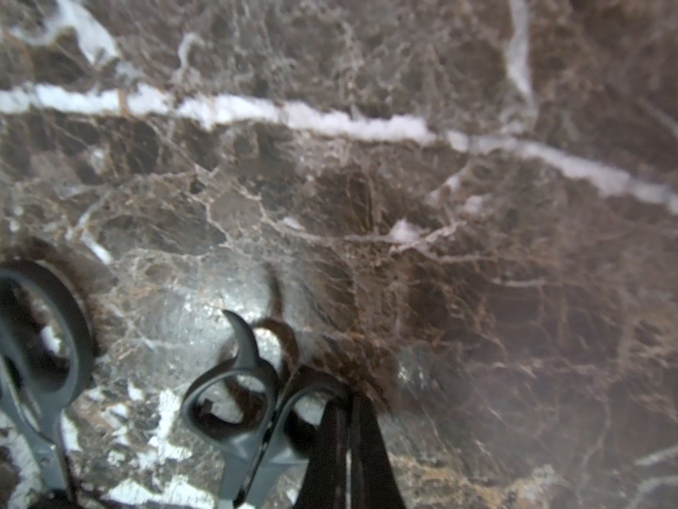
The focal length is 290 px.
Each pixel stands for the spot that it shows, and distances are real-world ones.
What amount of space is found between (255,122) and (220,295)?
4.9cm

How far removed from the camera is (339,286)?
8.6cm

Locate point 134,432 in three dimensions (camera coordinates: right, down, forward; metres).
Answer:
(-0.077, 0.063, 0.108)

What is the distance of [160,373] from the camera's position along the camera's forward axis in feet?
0.327

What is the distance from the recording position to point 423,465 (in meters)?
0.101

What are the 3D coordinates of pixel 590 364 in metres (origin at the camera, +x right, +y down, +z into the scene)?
(0.076, 0.031, 0.086)

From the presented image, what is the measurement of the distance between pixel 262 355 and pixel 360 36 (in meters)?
0.089

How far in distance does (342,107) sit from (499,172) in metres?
0.043

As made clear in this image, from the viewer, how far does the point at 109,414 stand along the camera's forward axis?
0.107 m

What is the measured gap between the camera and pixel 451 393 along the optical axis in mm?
92

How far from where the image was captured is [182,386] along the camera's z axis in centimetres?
10.0

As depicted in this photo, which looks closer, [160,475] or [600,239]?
[600,239]

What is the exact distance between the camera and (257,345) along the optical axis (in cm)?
9.2

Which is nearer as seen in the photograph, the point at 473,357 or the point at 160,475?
the point at 473,357

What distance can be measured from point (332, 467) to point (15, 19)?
132 millimetres

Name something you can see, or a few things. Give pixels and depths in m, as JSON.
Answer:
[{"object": "black scissors", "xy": [244, 413], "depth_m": 0.101}]

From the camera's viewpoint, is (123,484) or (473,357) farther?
(123,484)

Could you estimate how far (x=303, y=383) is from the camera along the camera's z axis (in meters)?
0.092
